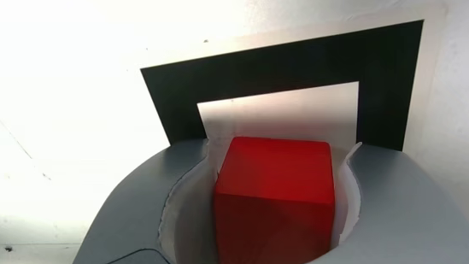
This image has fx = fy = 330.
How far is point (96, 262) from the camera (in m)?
0.074
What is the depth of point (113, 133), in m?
0.153
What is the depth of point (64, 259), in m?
0.241
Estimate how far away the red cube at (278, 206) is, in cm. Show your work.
Physical size ≈ 3.8 cm
Edges: (213, 203), (333, 209)
Apparent size = √((333 - 213)² + (209 - 203)²) = 120 px
Distance from the camera = focal length × physical size / apparent size = 330 × 3.8 / 120 = 10.4 cm
